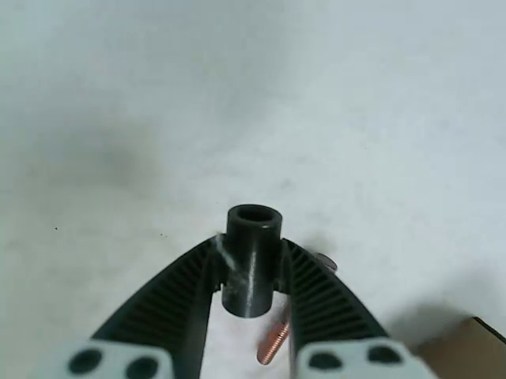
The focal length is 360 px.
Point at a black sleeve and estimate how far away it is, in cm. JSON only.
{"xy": [253, 238], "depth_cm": 11.7}
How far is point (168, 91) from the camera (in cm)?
16.4
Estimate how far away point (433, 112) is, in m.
0.178
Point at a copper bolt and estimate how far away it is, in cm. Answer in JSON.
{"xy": [273, 343], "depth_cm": 19.5}
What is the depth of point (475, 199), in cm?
19.1
